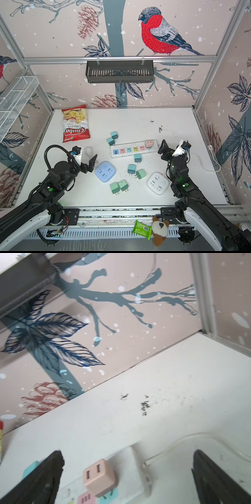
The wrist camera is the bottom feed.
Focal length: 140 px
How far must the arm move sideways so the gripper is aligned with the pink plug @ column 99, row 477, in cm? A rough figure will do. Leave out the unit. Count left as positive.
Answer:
+4
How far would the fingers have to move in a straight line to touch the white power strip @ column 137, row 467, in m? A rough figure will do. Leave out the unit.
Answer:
0.17
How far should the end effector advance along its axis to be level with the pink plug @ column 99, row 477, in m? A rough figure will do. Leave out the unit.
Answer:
0.06
